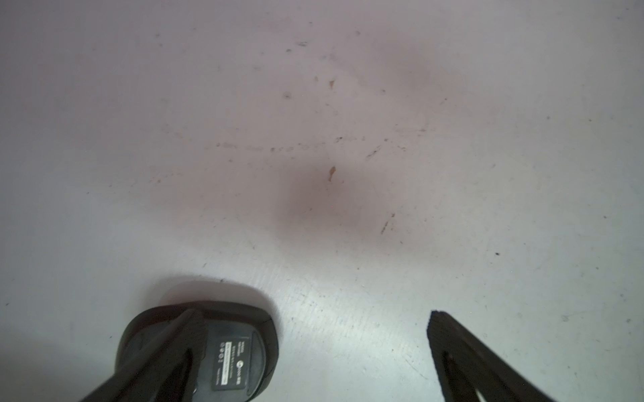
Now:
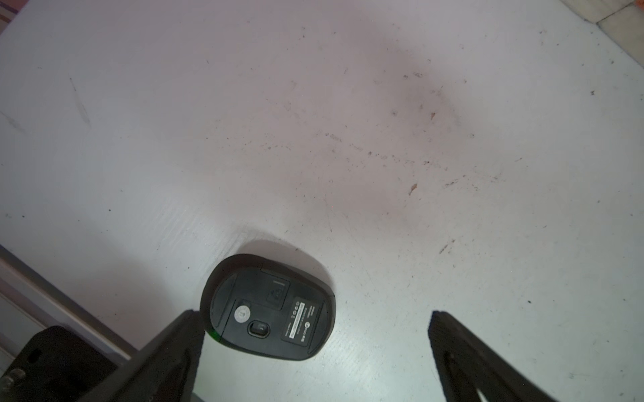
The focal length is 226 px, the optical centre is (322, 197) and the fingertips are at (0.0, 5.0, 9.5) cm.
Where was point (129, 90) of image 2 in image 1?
out of view
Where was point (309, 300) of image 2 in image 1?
[236, 336]
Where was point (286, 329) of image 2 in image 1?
[215, 377]
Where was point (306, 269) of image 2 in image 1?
[236, 299]
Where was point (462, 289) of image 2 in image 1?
[417, 265]
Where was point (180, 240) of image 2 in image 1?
[90, 310]
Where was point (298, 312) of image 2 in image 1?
[225, 353]
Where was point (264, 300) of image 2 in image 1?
[179, 355]
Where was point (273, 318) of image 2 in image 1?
[197, 370]
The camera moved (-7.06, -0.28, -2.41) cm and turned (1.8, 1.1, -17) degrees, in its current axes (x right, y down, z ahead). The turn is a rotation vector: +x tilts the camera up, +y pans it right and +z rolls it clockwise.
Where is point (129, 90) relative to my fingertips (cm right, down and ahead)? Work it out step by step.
Match in image 1: out of view, so can't triangulate
Depth ~ 17.8 cm
Right of the camera ~ -15.3 cm
Down from the camera ~ -7.9 cm
From the fingertips = (right, down, depth) - fingertips = (-15.3, -7.9, 17.8) - (0.0, 5.0, 9.5) = (-15.3, -12.9, 8.3) cm
If I closed now, would that point be between the fingertips? no
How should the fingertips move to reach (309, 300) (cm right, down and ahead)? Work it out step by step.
Match in image 1: (236, 336)
Lens distortion: small
Corrected for the turn = (236, 336) rotated by (-1.8, -1.1, 17) degrees = (190, 314)
Parallax in x = 190 - 309 = -119 px
Pixels from centre = 190 - 322 = -132 px
Depth = (focal length * move right - pixels from centre * move ahead) / parallax = (226 * (-7.06) - (-132) * (-2.41)) / (-119) = (-1595.56 - 318.12) / (-119) = -1913.68 / (-119) = 16.1 cm
Right of the camera ~ -0.9 cm
Down from the camera ~ 6.9 cm
From the fingertips = (right, down, depth) - fingertips = (-0.9, 6.9, 16.1) - (0.0, 5.0, 9.5) = (-0.9, 1.9, 6.6) cm
If I closed now, would that point be between the fingertips? no
